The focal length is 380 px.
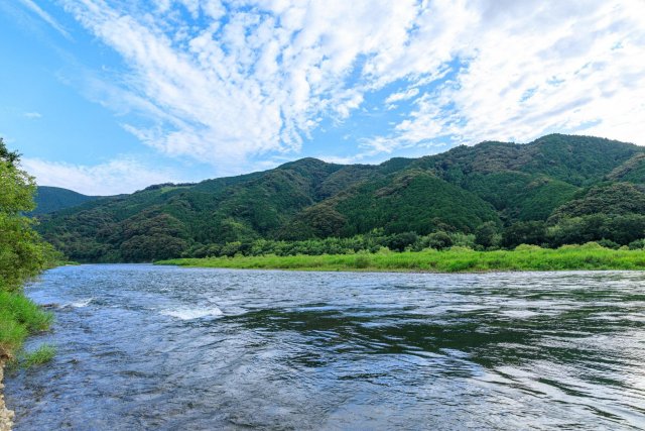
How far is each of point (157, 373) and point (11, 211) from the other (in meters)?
13.8

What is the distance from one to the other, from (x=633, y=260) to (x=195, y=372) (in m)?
47.2

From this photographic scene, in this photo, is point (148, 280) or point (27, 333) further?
point (148, 280)

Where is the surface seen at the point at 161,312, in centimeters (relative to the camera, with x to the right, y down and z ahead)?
(-940, 566, 2209)

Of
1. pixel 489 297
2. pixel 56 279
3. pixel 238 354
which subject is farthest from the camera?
pixel 56 279

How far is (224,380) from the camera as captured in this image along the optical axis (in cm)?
978

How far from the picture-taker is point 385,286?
110 feet

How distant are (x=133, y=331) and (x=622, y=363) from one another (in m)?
17.3

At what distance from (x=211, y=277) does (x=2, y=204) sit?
3995cm

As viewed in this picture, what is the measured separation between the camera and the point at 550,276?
35906 millimetres

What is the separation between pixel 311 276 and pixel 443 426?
4494 centimetres

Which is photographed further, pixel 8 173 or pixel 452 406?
pixel 8 173

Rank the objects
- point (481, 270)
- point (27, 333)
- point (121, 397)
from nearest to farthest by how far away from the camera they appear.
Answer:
1. point (121, 397)
2. point (27, 333)
3. point (481, 270)

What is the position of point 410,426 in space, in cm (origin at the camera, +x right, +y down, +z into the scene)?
(156, 373, 668)

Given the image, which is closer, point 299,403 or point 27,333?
point 299,403

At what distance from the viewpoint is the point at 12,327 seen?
14.0 m

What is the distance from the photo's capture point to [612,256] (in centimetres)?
4241

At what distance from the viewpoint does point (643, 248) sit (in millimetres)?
46438

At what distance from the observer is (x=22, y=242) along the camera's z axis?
17.4 metres

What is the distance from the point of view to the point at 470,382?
28.7 ft

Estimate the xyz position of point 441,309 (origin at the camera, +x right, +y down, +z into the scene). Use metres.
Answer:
(6.21, 4.87, 19.62)

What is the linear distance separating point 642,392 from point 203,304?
908 inches

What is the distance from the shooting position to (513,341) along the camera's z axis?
12.2 m
